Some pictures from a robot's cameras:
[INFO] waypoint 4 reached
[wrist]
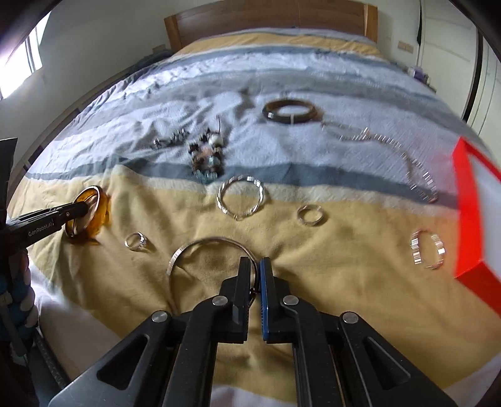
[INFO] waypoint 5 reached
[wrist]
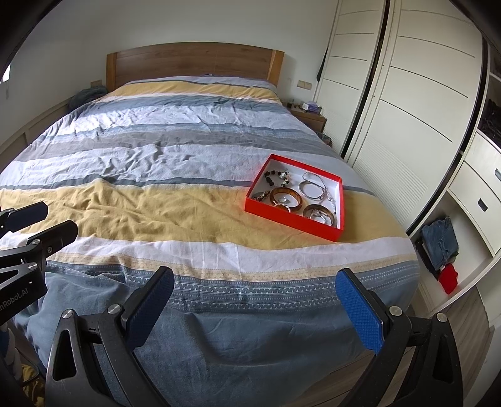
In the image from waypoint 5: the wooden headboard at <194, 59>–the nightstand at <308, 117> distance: 1276 mm
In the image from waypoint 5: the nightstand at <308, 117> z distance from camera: 1686 mm
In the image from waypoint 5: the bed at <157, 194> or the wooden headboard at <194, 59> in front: The bed
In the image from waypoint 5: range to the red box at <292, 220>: 366 mm
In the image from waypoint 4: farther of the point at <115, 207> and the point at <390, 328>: The point at <115, 207>
